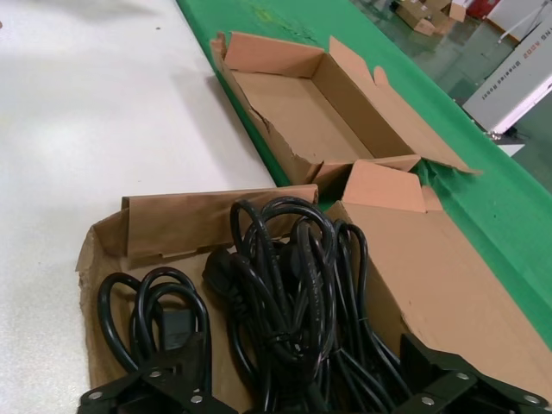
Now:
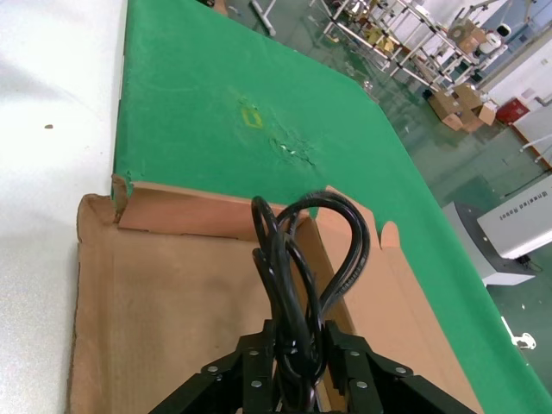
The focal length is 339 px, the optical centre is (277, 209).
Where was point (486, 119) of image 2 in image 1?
[457, 16]
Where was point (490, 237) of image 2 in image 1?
[476, 118]
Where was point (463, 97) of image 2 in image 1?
[430, 1]
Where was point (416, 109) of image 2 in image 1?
[386, 24]
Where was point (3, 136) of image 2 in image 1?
[141, 34]
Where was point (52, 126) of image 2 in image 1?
[159, 28]
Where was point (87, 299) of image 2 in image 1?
[234, 77]
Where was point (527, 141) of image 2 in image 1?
[503, 30]
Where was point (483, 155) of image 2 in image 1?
[461, 54]
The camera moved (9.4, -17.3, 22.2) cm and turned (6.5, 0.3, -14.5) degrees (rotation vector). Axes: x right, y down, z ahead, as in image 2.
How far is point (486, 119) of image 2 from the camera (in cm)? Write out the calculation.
Match in image 1: (457, 16)
Lens distortion: small
With the camera's turn undone = (457, 16) rotated by (-6.5, -0.3, 14.5) degrees = (482, 111)
Shift in y = 111 - 119 = -8 px, too small to triangulate
Depth by eye ≈ 456.4 cm
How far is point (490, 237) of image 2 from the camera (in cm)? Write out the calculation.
Match in image 1: (476, 118)
Lens distortion: small
With the camera's turn undone = (476, 118) rotated by (-6.5, -0.3, 14.5) degrees = (482, 209)
Shift in y = 209 - 237 = -28 px
Pixels from centre = 209 - 209 = 0 px
Depth = (focal length · move down - pixels from centre · move ahead) / shift = (339 · (-17.3) - 0 · 22.2) / (-28) = (-5864.7 - 0) / (-28) = -5864.7 / (-28) = 209.5 cm
